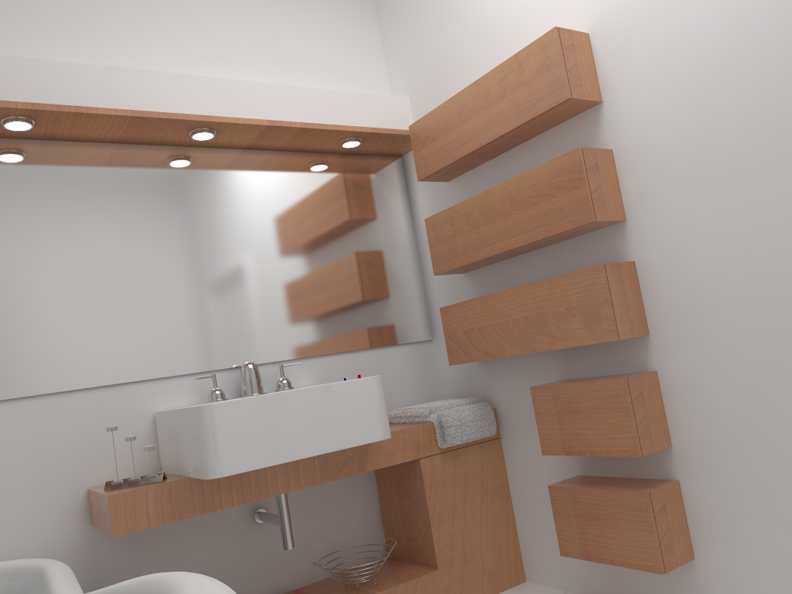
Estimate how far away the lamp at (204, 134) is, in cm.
258.0
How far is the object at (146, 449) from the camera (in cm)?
219.4
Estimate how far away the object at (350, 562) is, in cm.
256.2
